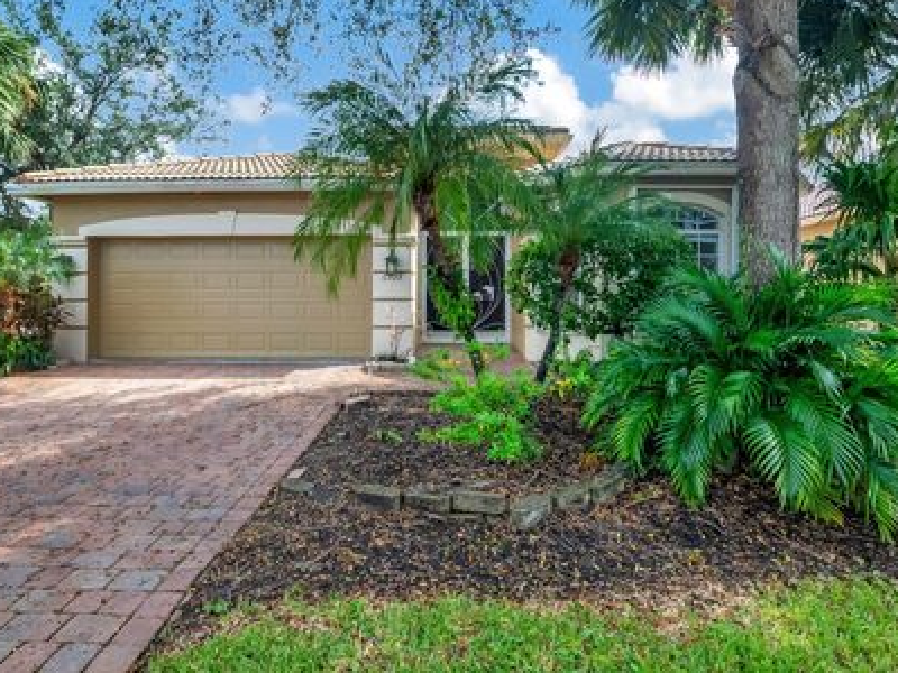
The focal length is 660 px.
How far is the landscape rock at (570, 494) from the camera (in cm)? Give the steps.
Endpoints: (554, 499), (589, 493)
Actual size: about 22.6 cm
Size in pixels = sqrt((589 - 554)^2 + (499 - 493)^2) = 36 px
Depth = focal length * actual size / size in pixels = 660 * 22.6 / 36 = 414.3 cm
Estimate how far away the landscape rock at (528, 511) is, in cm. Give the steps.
Endpoints: (509, 511), (552, 511)
Actual size: about 25.9 cm
Size in pixels = 552 - 509 = 43 px
Depth = focal length * actual size / size in pixels = 660 * 25.9 / 43 = 397.5 cm
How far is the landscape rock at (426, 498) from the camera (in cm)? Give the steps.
Endpoints: (402, 494), (450, 505)
Actual size: about 31.4 cm
Size in pixels = sqrt((450 - 402)^2 + (505 - 494)^2) = 49 px
Depth = focal length * actual size / size in pixels = 660 * 31.4 / 49 = 422.9 cm
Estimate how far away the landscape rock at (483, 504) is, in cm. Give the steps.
Endpoints: (451, 500), (508, 505)
Actual size: about 34.9 cm
Size in pixels = sqrt((508 - 451)^2 + (505 - 500)^2) = 57 px
Depth = focal length * actual size / size in pixels = 660 * 34.9 / 57 = 404.1 cm
